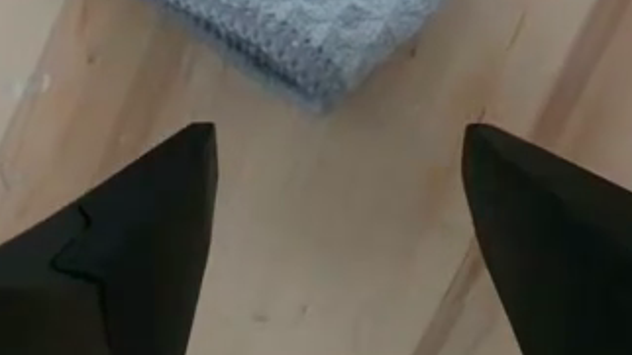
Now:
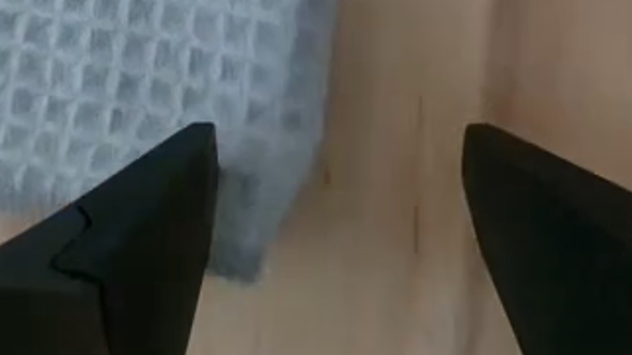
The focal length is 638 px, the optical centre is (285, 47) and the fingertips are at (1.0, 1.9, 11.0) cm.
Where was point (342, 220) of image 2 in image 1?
[411, 104]
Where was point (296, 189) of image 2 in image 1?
[396, 43]
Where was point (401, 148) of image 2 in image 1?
[486, 60]
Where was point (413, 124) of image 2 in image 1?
[505, 43]
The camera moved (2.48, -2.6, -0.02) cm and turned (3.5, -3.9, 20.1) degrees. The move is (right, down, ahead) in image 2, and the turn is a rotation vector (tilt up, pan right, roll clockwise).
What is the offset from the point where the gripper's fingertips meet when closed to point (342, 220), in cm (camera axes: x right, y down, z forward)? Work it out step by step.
Match in image 1: (411, 104)
Lens distortion: small
Corrected for the turn = (411, 104) rotated by (-3.5, 3.9, -20.1) degrees = (476, 88)
Disparity in x = 476 - 342 = 134 px
Pixels from centre = 476 - 285 = 191 px
Depth = (focal length * move right - pixels from centre * move ahead) / disparity = (638 * 2.48 - 191 * (-0.02)) / 134 = (1582.24 - (-3.82)) / 134 = 1586.06 / 134 = 11.8 cm
Right of the camera = (x - centre x) * depth / focal length = (342 - 285) * 11.8 / 638 = 1.1 cm
Down from the camera = (y - centre y) * depth / focal length = (220 - 47) * 11.8 / 638 = 3.2 cm
From the fingertips = (right, down, depth) - fingertips = (1.1, 3.2, 11.8) - (1.0, 1.9, 11.0) = (0.1, 1.3, 0.8) cm
Is that point where the fingertips would close? maybe
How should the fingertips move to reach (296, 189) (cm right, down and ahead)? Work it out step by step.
Match in image 1: (396, 43)
Lens distortion: small
Corrected for the turn = (396, 43) rotated by (-3.5, 3.9, -20.1) degrees = (439, 35)
Disparity in y = 35 - 189 = -154 px
Pixels from centre = 35 - 47 = -12 px
Depth = (focal length * move down - pixels from centre * move ahead) / disparity = (638 * (-2.6) - (-12) * (-0.02)) / (-154) = (-1658.8 - 0.24) / (-154) = -1659.04 / (-154) = 10.8 cm
Right of the camera = (x - centre x) * depth / focal length = (296 - 285) * 10.8 / 638 = 0.2 cm
Down from the camera = (y - centre y) * depth / focal length = (189 - 47) * 10.8 / 638 = 2.4 cm
From the fingertips = (right, down, depth) - fingertips = (0.2, 2.4, 10.8) - (1.0, 1.9, 11.0) = (-0.8, 0.5, -0.2) cm
Is that point where the fingertips would close? yes
